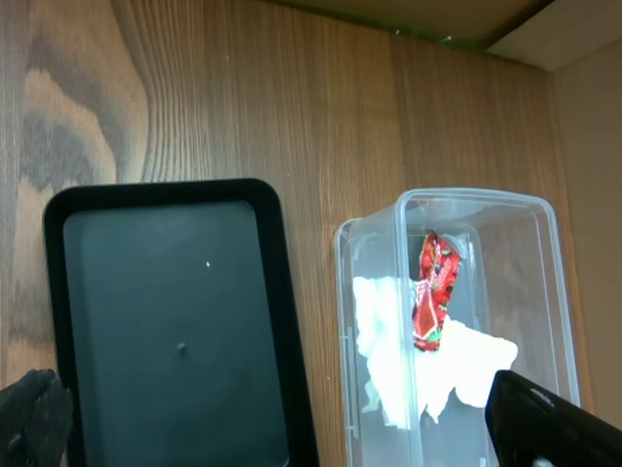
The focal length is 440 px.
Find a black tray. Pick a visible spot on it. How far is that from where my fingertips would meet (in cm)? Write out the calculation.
Where the fingertips would meet: pixel (274, 392), depth ~ 9.5 cm
Black tray: pixel (167, 266), depth ~ 37.8 cm
Ahead = object depth - fingertip depth = 37.8 - 9.5 = 28.3 cm
Right of the fingertips ~ -9.4 cm
Down from the fingertips ~ -0.9 cm
Distance = sqrt(ahead**2 + right**2 + down**2) = sqrt(28.3**2 + (-9.4)**2 + (-0.9)**2) = 29.8 cm
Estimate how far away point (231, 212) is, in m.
0.41
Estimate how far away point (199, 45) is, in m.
0.42
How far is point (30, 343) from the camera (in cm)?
33.2
